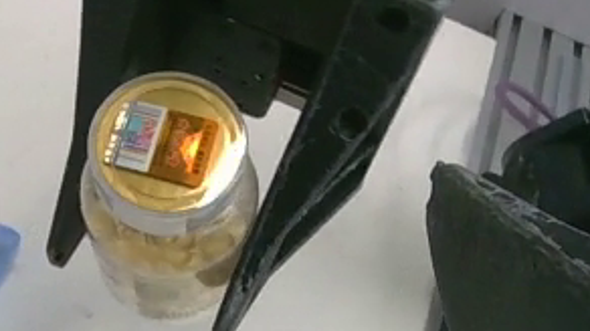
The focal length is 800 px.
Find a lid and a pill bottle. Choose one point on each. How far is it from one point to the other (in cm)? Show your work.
Lid: at (168, 136), depth ~ 19.6 cm
Pill bottle: at (168, 182), depth ~ 19.1 cm
Difference across the image ~ 1.1 cm
Depth difference = 19.6 - 19.1 = 0.5 cm
Distance = sqrt(difference across the image**2 + depth difference**2) = sqrt(1.1**2 + 0.5**2) = 1.2 cm
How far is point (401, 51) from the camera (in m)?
0.20
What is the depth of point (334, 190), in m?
0.26
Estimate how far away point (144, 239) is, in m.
0.20
